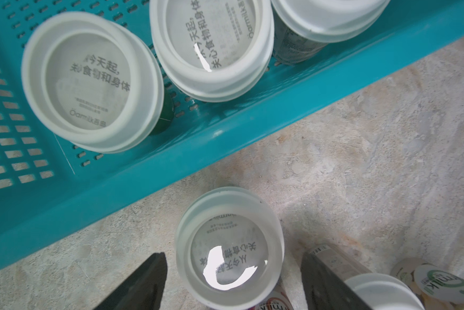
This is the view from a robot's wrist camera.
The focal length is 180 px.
How far do the arm's fingertips sit from the white-lidded yogurt cup near (x=212, y=30)? Measure in cm. Leave out the unit.
11.8
Give me the side offset to the teal basket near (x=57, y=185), measured from the fingertips. Measure in cm. Leave out the unit. Use signs: + is right.
-16.3
In the approach direction, what's the distance between the fingertips and the teal basket? Measure in cm. Leave out the unit.
7.3
